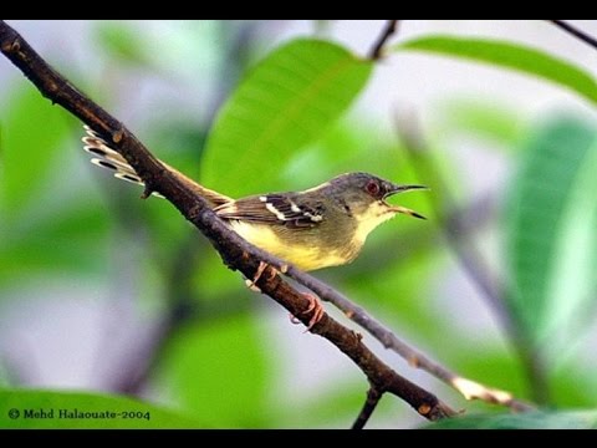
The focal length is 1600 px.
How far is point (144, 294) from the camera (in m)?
0.689
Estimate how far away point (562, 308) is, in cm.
51.5
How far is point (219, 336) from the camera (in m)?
0.658
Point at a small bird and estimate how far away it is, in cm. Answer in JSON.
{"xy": [291, 213], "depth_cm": 65.5}
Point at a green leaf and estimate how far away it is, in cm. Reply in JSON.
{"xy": [280, 113], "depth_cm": 52.2}
